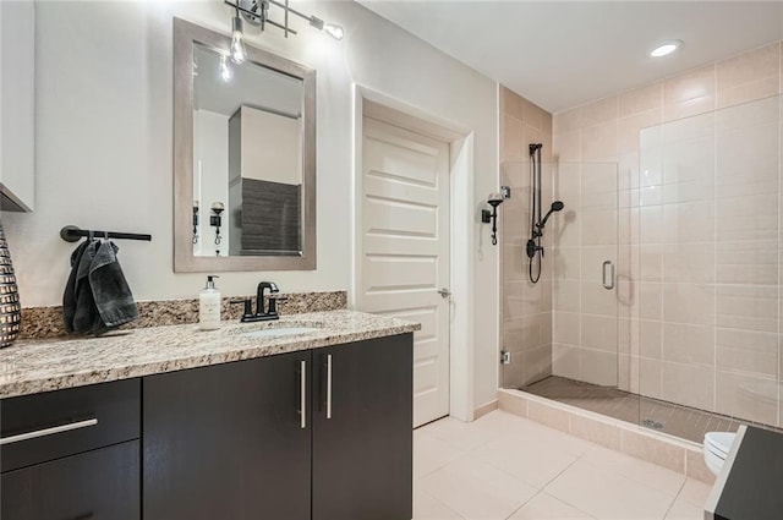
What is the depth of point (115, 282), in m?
1.263
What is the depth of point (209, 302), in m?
1.396
